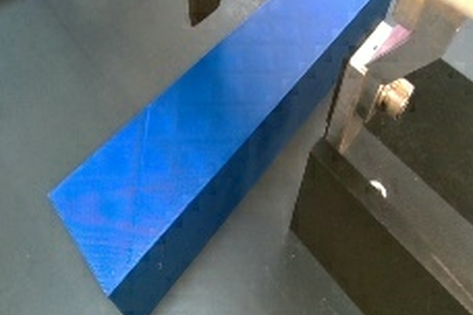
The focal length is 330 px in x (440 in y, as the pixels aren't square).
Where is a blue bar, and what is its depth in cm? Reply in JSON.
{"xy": [146, 204], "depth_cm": 11.0}
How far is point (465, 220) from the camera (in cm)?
14.5
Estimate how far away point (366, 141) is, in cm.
16.3
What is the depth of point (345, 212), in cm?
11.0
